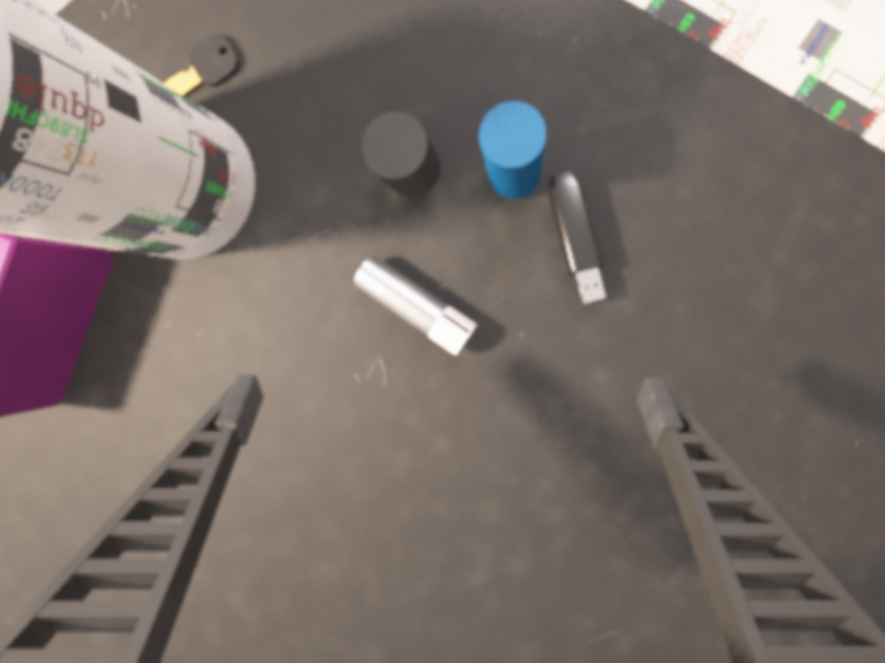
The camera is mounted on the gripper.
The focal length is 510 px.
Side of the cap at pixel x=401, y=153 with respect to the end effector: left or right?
left
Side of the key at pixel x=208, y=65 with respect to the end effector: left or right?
left
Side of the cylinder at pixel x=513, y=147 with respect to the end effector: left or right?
right
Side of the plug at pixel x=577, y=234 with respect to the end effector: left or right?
right
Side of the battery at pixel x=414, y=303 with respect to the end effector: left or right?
left
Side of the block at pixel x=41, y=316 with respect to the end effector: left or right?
left
